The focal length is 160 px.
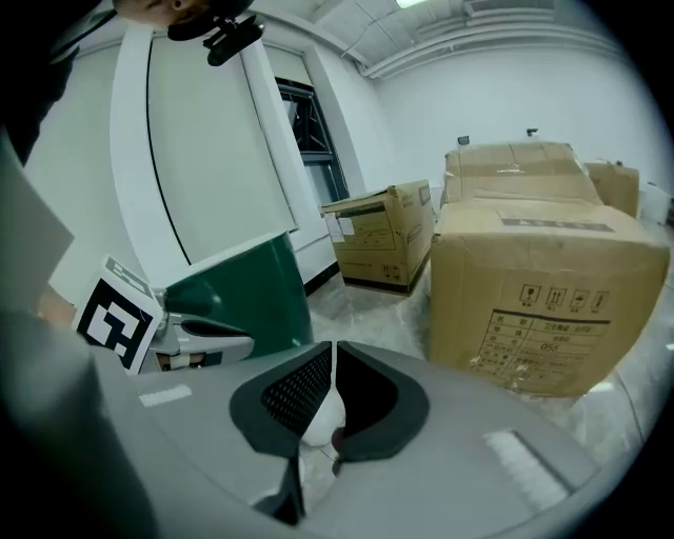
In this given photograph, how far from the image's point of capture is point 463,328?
0.922 feet

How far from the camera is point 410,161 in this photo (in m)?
2.026

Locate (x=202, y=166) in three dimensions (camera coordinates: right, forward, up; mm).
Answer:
(-771, 682, 588)

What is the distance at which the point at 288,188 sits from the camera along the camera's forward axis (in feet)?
3.412

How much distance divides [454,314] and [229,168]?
1.266 meters

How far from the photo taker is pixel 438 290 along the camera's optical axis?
0.290 metres

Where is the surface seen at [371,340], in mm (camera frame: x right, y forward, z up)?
(151, 611, -302)

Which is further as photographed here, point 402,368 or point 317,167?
point 317,167

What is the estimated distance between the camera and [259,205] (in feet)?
3.186

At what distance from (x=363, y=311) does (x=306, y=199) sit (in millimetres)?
794

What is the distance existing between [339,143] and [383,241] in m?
1.334

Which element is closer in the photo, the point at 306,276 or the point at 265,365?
the point at 265,365

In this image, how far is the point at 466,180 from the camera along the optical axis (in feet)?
1.303

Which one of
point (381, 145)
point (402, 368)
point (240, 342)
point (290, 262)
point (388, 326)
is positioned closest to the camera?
point (402, 368)

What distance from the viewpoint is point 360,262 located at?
88.0cm

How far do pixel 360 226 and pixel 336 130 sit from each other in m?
1.333

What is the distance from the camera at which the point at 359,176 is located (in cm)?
145.0
